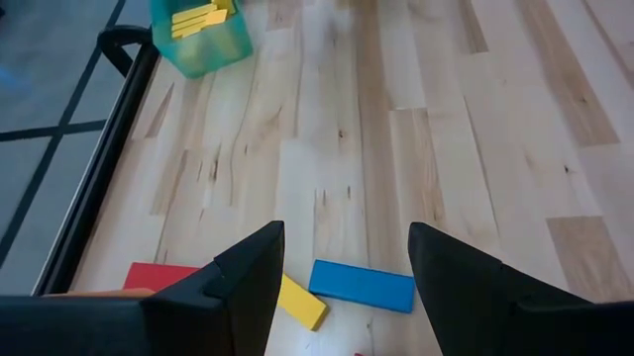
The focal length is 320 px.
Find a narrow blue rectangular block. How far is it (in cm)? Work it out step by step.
Pixel: (370, 287)
Edges: (311, 276), (413, 295)
Size in pixels = √((413 − 311)² + (295 − 276)²) = 104 px
True size ≈ 8.9 cm
Depth = focal length × true size ÷ size in pixels = 320 × 8.9 ÷ 104 = 27.4 cm
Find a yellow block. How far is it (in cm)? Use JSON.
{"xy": [300, 303], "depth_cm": 28.3}
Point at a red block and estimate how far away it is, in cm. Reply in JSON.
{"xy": [151, 276], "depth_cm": 32.1}
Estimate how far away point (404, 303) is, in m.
0.268
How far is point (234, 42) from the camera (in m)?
0.455
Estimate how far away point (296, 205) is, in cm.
34.7
